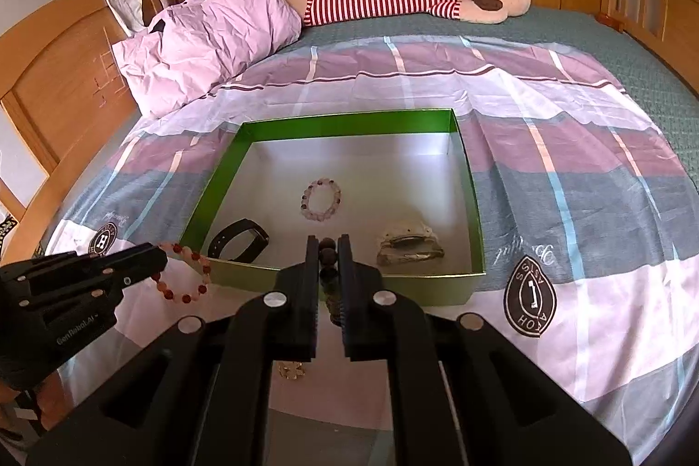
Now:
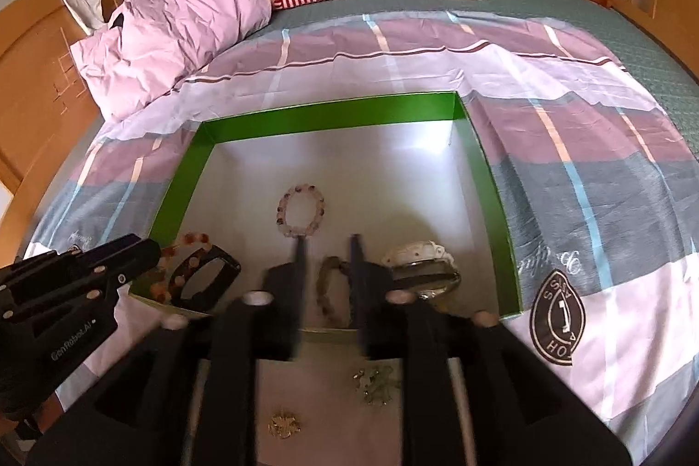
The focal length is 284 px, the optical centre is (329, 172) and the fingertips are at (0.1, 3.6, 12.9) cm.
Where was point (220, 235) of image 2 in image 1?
[253, 212]
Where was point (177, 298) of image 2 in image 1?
[215, 259]
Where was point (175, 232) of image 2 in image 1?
[214, 212]
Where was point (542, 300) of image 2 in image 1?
[514, 280]
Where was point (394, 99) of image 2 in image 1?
[402, 113]
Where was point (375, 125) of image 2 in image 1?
[387, 134]
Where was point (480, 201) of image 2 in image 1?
[464, 199]
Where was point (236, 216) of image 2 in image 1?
[268, 199]
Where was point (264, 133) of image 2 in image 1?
[294, 136]
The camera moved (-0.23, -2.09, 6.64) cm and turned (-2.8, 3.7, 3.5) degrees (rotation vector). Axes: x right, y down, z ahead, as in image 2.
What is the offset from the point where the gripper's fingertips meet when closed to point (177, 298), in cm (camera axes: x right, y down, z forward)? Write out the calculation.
Match in image 1: (215, 259)
Lens distortion: too large to triangulate
Depth by eye ≈ 19.2 cm
Right of the camera ≈ -12.5 cm
Down from the camera ≈ 10.3 cm
Offset = (right, down, depth) - fingertips = (-12.5, 10.3, 19.2) - (0.1, 3.6, 12.9) = (-12.6, 6.7, 6.3) cm
Between the fingers? no
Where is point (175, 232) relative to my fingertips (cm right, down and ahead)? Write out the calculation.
Match in image 1: (214, 212)
Lens distortion: too large to triangulate
Depth by eye ≈ 23.8 cm
Right of the camera ≈ -14.8 cm
Down from the camera ≈ 5.7 cm
Offset = (right, down, depth) - fingertips = (-14.8, 5.7, 23.8) - (0.1, 3.6, 12.9) = (-14.9, 2.1, 10.9) cm
Between the fingers? no
